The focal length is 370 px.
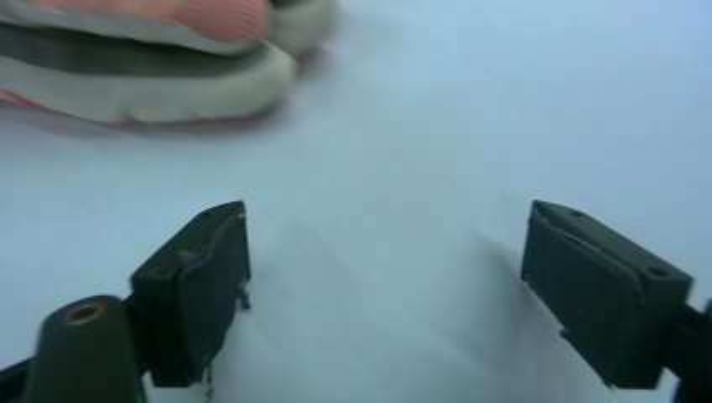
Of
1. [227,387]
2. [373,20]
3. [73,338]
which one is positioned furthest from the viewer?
[373,20]

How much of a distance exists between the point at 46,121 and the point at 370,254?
13.4 centimetres

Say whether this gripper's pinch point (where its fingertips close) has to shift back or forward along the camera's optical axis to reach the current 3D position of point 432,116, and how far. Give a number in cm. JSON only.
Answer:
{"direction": "forward", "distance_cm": 4.0}

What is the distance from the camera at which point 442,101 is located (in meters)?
0.157

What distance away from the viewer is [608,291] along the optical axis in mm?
67

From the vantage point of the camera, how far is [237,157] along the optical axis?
0.449 feet

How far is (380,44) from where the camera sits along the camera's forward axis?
17.1cm

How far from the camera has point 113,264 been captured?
0.376 feet

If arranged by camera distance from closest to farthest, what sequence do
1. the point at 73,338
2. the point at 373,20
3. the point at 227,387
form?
the point at 73,338 < the point at 227,387 < the point at 373,20

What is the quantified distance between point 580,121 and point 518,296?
0.089 metres

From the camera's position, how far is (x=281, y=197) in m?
0.130

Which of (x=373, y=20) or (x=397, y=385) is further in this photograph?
(x=373, y=20)

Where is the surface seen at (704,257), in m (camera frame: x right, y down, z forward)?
(0.126, 0.021, 0.131)

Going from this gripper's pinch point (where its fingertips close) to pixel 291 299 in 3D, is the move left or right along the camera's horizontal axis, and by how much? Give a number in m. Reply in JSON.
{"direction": "left", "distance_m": 0.029}

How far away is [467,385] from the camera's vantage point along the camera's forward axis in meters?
0.105

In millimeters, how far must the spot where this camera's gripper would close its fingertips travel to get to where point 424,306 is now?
30

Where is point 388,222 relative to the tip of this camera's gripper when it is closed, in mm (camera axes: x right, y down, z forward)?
(3, 1, 15)

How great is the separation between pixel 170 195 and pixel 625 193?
0.562 feet

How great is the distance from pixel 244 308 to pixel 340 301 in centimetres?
2.9

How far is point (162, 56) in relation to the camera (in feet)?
0.414

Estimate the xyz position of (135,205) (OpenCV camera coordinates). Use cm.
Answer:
(-7.6, 0.2, 12.5)

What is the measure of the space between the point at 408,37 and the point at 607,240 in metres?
0.136

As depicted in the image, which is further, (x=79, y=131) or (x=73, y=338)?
(x=79, y=131)

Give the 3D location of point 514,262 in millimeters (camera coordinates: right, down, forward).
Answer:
(54, 21, 124)

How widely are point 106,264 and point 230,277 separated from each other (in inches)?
2.35

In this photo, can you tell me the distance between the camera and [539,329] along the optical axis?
101mm

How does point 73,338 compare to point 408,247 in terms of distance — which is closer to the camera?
point 73,338
